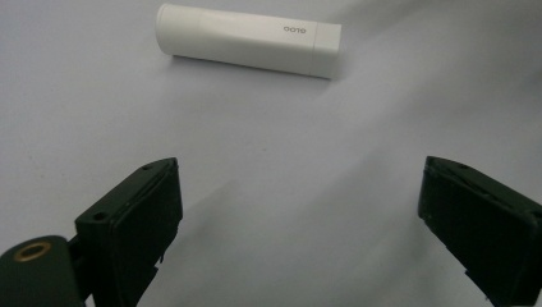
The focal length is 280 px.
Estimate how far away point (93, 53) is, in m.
0.16
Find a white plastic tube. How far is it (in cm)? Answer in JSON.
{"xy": [262, 41], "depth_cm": 13.3}
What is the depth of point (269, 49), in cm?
13.4
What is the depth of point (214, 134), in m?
0.13
